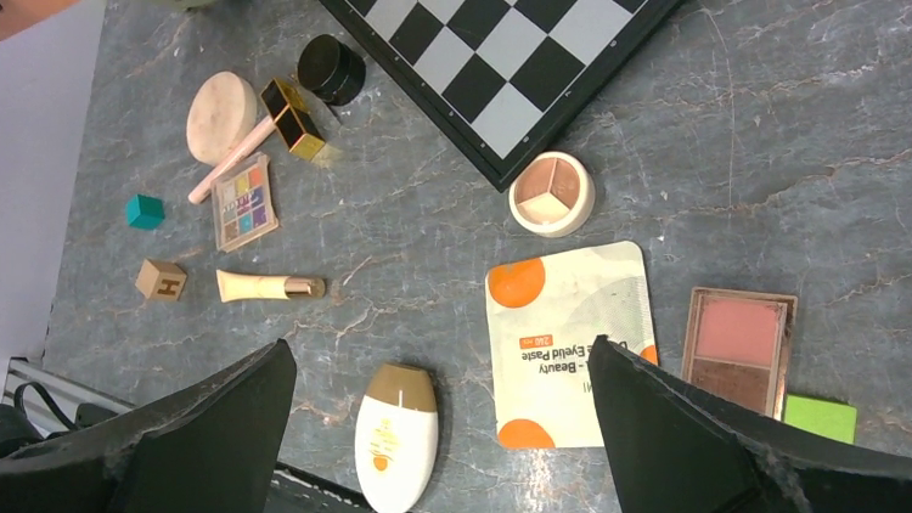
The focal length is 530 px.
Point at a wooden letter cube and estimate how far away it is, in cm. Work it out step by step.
Pixel: (159, 278)
Edge pixels: (138, 276), (183, 285)
Size in the image = sqrt((183 - 138)**2 + (285 - 276)**2) = 46 px
True size ~ 4.2 cm
Depth = focal length * true size / size in the image = 530 * 4.2 / 46 = 48.4 cm
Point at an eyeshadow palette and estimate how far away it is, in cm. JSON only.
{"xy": [242, 206], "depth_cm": 47.0}
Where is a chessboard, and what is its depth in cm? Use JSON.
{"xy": [500, 63], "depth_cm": 33.2}
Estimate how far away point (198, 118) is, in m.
0.510
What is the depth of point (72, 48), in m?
0.711
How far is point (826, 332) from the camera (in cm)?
24.7
